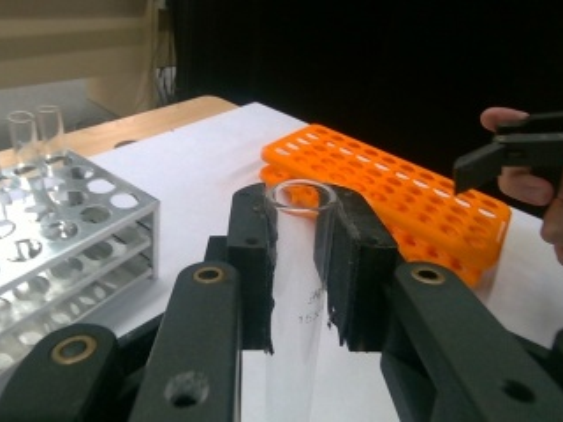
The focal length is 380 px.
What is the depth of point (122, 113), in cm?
204.5
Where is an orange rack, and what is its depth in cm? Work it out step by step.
Location: (447, 227)
Edges: (265, 149), (499, 249)
Span in the image = sqrt((499 - 265)^2 + (249 - 149)^2) = 254 px
Physical span ≈ 23.9 cm
Distance = focal length * physical span / span in the image = 380 * 23.9 / 254 = 35.8 cm
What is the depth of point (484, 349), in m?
0.055
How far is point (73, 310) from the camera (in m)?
0.246
